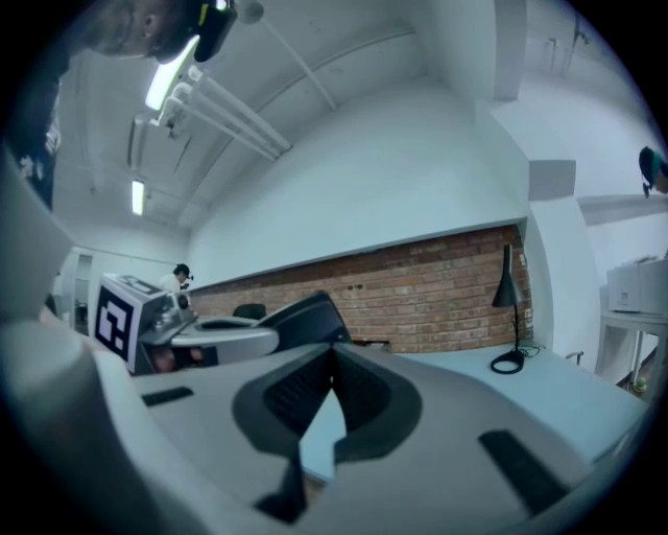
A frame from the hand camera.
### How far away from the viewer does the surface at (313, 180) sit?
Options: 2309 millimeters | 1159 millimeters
1159 millimeters

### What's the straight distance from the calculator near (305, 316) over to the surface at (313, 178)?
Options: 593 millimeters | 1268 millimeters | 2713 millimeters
1268 millimeters

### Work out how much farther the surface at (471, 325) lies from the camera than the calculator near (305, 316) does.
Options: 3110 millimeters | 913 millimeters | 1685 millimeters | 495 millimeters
495 millimeters

